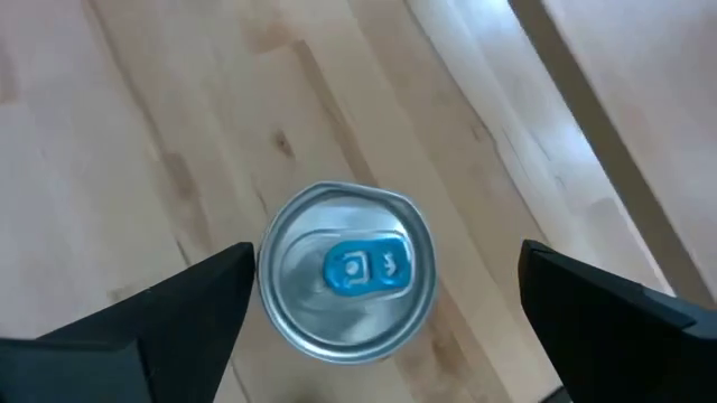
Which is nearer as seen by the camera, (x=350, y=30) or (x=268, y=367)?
(x=268, y=367)

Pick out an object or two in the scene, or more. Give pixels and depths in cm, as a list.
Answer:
- can lid (344, 272): 11.0 cm

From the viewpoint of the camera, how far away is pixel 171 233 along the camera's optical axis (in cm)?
21.7

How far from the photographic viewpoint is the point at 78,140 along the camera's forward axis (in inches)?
8.55

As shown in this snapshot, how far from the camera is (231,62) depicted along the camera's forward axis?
248mm

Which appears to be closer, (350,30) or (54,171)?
(54,171)

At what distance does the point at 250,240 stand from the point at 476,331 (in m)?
0.163

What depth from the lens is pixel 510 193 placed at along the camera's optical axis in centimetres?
27.3

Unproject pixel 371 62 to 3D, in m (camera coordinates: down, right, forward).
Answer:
(-0.104, 0.012, 0.271)

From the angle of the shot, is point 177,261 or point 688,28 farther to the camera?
point 177,261

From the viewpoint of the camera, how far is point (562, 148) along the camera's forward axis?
0.957 ft

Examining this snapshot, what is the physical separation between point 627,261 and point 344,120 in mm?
247

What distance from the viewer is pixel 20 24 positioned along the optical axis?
22.5 centimetres

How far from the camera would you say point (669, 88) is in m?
0.125

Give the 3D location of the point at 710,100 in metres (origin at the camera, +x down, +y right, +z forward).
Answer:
(-0.035, 0.126, 0.128)

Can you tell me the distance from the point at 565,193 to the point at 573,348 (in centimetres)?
23.0

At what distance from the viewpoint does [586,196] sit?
28.7cm

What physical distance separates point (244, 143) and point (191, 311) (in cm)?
18.2
